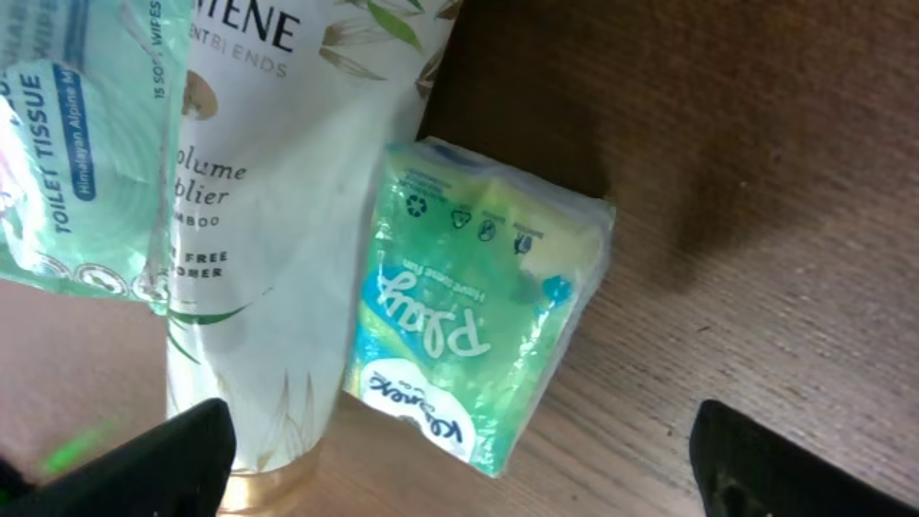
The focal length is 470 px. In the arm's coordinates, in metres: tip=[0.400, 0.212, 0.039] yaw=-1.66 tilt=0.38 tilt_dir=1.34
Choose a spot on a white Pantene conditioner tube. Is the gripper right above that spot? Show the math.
White Pantene conditioner tube: at (313, 69)
Where the gripper would land: (475, 391)
Error right in the picture ≈ -0.029 m
Error up in the picture ≈ 0.068 m
Picture right, in the arm's axes = (cos(yaw), sin(yaw)) = (cos(-1.66), sin(-1.66)) = (-0.089, -0.996)
Picture up, in the arm's axes = (-sin(yaw), cos(yaw)) = (0.996, -0.089)
Move = error right · picture right + error up · picture up = -0.029 · (-0.089, -0.996) + 0.068 · (0.996, -0.089) = (0.070, 0.023) m
New position = tip + move = (0.400, 0.212) + (0.070, 0.023) = (0.470, 0.235) m
Length of the move = √(0.070² + 0.023²) = 0.074 m
Lined up (within 0.02 m)? 0.074 ≥ 0.02, so no
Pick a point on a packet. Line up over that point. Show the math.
Packet: at (490, 252)
Where the gripper would land: (475, 391)
Error right in the picture ≈ 0.002 m
Error up in the picture ≈ 0.033 m
Picture right, in the arm's axes = (cos(yaw), sin(yaw)) = (cos(-1.66), sin(-1.66)) = (-0.089, -0.996)
Picture up, in the arm's axes = (-sin(yaw), cos(yaw)) = (0.996, -0.089)
Move = error right · picture right + error up · picture up = 0.002 · (-0.089, -0.996) + 0.033 · (0.996, -0.089) = (0.033, -0.005) m
New position = tip + move = (0.400, 0.212) + (0.033, -0.005) = (0.433, 0.207) m
Length of the move = √(0.033² + (-0.005)²) = 0.033 m
Lined up already (within 0.02 m)? 0.033 ≥ 0.02, so no
